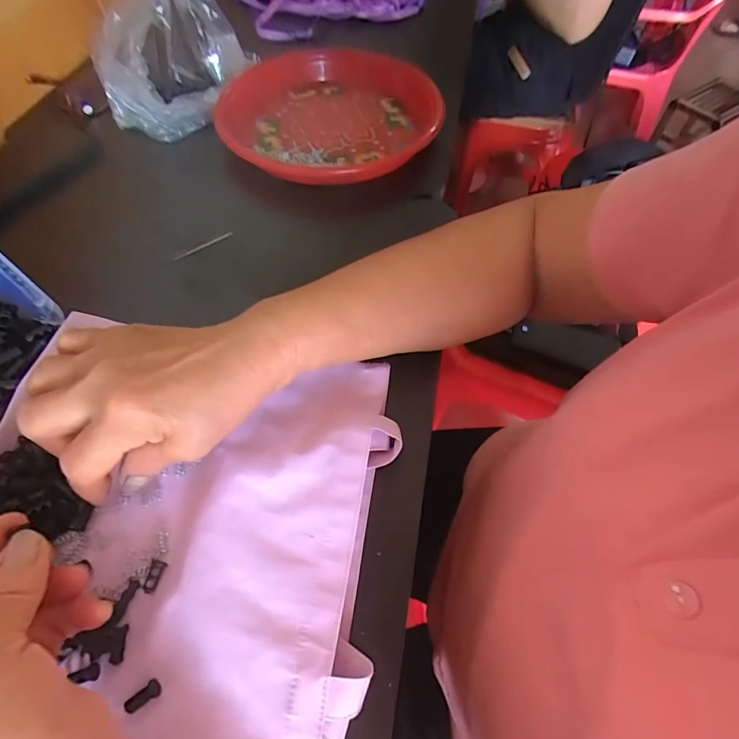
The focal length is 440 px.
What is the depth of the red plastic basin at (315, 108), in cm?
47.0
